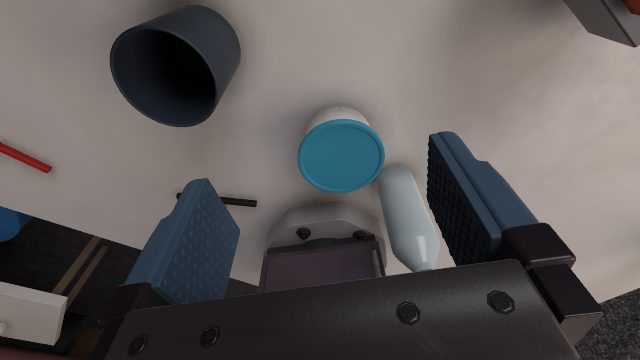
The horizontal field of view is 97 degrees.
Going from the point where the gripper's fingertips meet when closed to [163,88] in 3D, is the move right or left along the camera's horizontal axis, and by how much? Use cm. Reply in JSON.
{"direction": "left", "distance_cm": 17.0}

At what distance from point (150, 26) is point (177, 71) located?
4.85 inches

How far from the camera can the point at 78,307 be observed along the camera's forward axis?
216.5 cm

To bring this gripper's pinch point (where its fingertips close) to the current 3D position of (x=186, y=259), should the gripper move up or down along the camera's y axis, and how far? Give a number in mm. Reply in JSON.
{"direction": "down", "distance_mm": 24}

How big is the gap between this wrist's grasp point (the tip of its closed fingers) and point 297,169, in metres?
0.33

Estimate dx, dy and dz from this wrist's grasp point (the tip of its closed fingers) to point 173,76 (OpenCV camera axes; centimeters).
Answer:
(-17.1, -12.4, 19.7)

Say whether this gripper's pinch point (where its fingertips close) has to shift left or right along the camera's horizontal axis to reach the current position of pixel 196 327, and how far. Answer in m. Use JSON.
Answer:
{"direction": "left", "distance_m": 0.029}

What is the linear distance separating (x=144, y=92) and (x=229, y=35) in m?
0.11

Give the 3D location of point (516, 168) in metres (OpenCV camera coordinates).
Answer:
(0.323, -0.019, 0.466)

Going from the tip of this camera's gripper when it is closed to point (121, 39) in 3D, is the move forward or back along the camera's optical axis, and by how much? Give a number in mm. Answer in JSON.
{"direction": "forward", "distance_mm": 97}

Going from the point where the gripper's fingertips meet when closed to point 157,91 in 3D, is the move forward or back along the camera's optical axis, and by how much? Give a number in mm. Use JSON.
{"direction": "forward", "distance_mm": 165}

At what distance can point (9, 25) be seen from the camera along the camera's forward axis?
322 mm

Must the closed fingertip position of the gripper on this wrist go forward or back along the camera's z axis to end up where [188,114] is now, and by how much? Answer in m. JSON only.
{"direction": "forward", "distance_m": 0.162}

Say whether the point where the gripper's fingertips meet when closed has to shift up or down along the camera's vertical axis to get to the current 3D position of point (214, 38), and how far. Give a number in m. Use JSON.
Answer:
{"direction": "up", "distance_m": 0.138}

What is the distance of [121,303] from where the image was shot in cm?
8.1

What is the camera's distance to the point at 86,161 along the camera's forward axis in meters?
0.44

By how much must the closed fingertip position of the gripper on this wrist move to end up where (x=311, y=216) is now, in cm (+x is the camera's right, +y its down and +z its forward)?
(-1.6, 5.9, 35.6)

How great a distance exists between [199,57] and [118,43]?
0.390 ft

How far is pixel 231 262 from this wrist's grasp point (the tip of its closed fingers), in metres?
0.06

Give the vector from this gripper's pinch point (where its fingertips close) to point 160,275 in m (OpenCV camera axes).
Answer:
(-0.051, 0.026, -0.043)
